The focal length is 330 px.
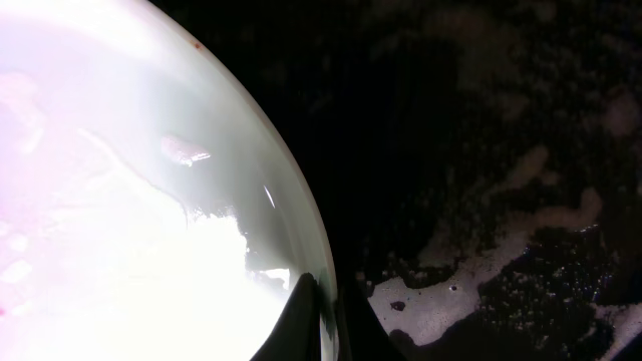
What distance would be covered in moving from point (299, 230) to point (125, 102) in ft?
0.204

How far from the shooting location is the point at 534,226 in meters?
0.100

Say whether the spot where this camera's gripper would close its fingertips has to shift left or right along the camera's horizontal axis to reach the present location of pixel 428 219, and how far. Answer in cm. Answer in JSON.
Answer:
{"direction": "right", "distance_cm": 3.5}

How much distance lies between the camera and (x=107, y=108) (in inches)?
3.72

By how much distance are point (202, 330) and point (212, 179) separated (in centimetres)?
5.5

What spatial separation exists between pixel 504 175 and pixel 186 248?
10.2 cm

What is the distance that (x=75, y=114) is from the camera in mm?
96

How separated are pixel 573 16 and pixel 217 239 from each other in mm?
118

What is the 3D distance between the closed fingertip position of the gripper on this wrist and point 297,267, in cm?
1.2

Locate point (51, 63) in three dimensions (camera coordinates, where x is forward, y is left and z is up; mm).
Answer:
(92, 76, 33)

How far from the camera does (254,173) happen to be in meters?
0.095

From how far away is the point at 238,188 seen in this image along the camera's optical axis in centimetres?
9.8

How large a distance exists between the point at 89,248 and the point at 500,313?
14.2 cm

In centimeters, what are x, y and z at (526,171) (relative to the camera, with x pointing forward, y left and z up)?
(9.5, -6.1, 0.2)

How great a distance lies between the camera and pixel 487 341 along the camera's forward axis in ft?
0.370

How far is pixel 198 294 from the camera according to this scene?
0.365 ft

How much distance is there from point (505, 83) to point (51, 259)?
0.156m

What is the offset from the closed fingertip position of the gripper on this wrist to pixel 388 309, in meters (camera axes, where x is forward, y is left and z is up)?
(0.017, -0.024, -0.010)

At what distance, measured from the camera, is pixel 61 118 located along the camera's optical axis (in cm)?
9.7

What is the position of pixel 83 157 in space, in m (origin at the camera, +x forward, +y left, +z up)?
(0.101, 0.073, 0.007)

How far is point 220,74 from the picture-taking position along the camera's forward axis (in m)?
0.087
